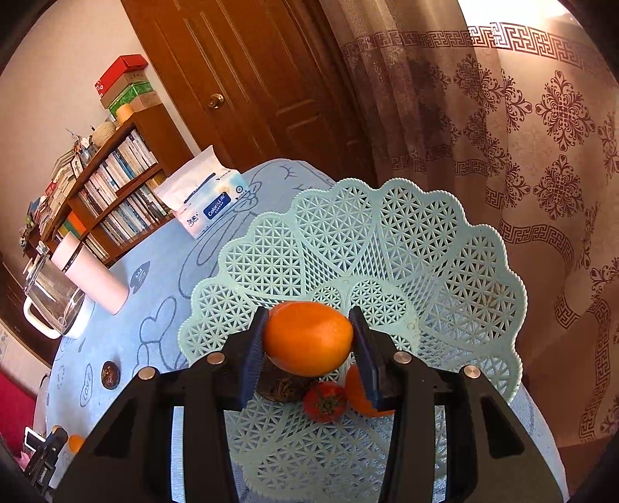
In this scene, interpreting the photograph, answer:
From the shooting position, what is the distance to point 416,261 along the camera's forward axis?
16.1 cm

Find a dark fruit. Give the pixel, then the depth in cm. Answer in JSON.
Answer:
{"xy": [280, 387], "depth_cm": 12.0}

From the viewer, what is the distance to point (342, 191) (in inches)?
7.41

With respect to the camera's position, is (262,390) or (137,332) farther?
(137,332)

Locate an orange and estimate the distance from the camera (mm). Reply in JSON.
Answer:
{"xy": [307, 339], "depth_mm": 91}

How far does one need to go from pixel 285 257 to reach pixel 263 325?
107 millimetres

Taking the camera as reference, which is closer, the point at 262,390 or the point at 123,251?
the point at 262,390

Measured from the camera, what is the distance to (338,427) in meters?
0.11

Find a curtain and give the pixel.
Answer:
(522, 135)

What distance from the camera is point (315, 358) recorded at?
8.9cm

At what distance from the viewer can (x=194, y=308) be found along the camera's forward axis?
163 millimetres

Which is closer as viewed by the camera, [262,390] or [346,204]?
[262,390]

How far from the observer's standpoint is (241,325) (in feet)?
0.58

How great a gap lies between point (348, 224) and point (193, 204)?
256mm

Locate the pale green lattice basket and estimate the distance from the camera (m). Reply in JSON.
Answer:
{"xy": [444, 271], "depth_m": 0.141}

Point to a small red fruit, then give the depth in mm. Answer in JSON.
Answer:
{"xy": [325, 402], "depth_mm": 110}

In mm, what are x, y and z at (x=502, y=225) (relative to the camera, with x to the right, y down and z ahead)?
(421, -61, 383)

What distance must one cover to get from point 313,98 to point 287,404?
1084mm

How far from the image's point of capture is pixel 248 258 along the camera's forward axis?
19.8 centimetres

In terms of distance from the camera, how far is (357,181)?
179 millimetres

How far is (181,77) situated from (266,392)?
1219 millimetres

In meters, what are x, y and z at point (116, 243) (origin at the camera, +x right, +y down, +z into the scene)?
(-1.241, -0.067, 1.181)
